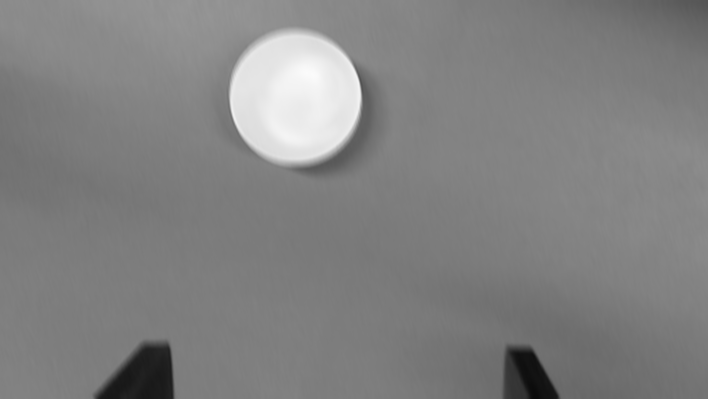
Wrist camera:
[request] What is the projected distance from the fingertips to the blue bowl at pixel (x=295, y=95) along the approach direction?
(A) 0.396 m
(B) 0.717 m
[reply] (A) 0.396 m
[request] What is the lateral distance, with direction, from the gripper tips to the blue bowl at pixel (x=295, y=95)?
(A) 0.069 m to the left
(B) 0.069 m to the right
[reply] (A) 0.069 m to the left
